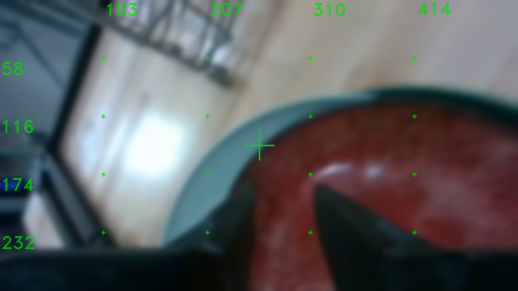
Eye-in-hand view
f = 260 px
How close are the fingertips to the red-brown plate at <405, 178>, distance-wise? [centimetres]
9.0

